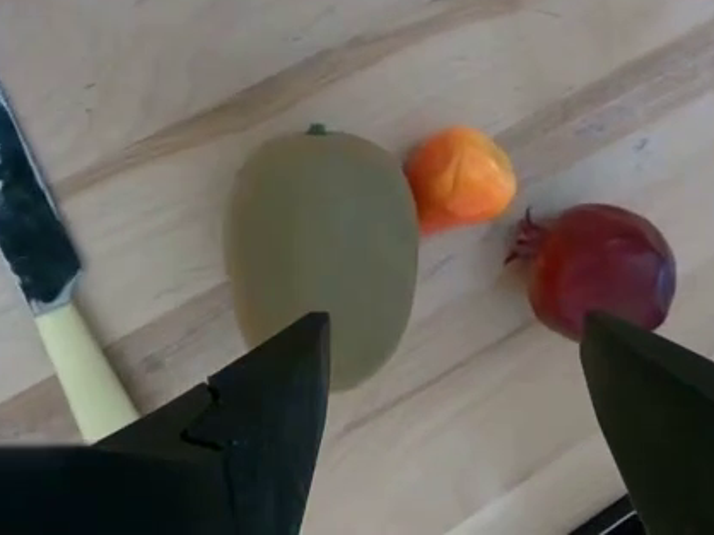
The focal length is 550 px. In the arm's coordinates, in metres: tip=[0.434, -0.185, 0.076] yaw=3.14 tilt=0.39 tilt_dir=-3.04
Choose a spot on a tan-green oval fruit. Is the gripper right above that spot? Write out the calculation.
Tan-green oval fruit: pixel (320, 228)
Where the gripper would land: (393, 273)
Error right in the image ≈ -0.017 m
Error up in the image ≈ 0.013 m
Image right, in the arm's axes = (cos(yaw), sin(yaw)) = (cos(3.14), sin(3.14)) = (-1.000, 0.002)
Image up, in the arm's axes = (-sin(yaw), cos(yaw)) = (-0.002, -1.000)
Move = error right · image right + error up · image up = -0.017 · (-1.000, 0.002) + 0.013 · (-0.002, -1.000) = (0.017, -0.013) m
Target = tip + move = (0.434, -0.185) + (0.017, -0.013) = (0.451, -0.198) m
Distance to move = √(0.017² + (-0.013)²) = 0.021 m
Lined up (within 0.02 m)? 0.021 ≥ 0.02, so no
